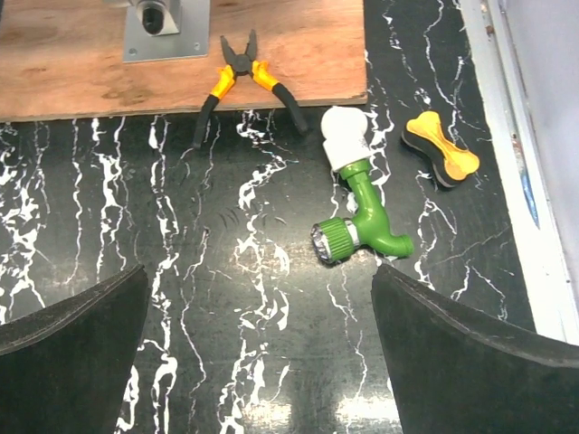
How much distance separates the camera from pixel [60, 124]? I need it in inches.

17.2 in

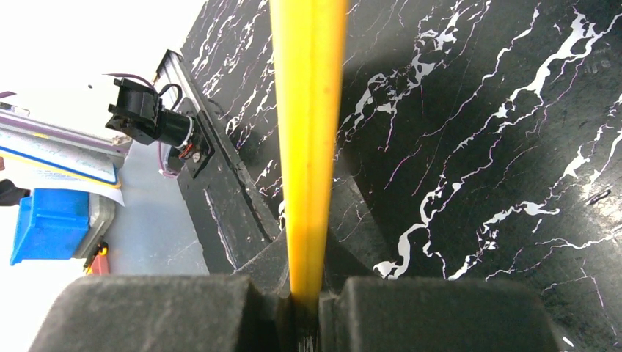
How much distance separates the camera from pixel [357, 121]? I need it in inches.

13.9 in

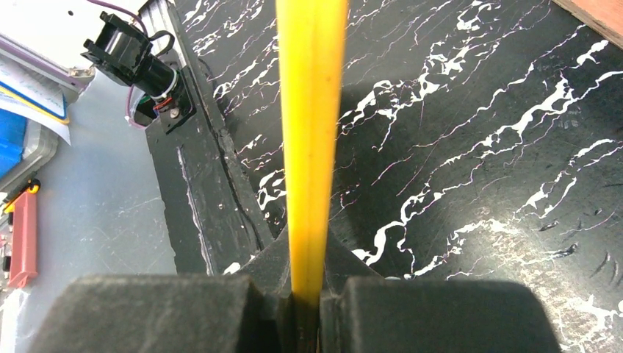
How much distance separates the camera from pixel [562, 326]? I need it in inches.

9.2 in

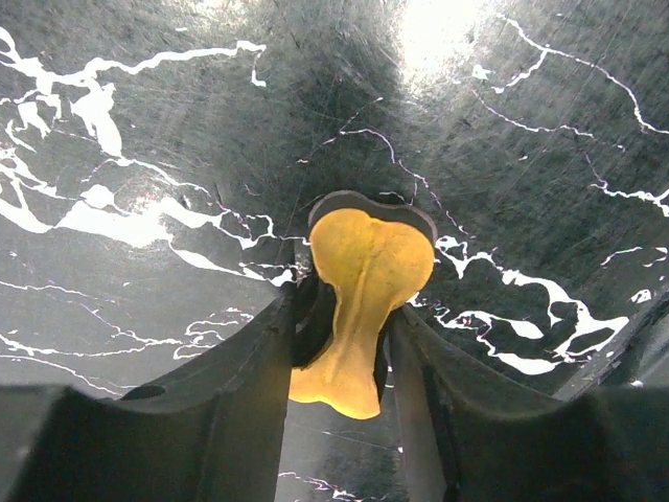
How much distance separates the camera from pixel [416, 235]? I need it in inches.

4.6 in

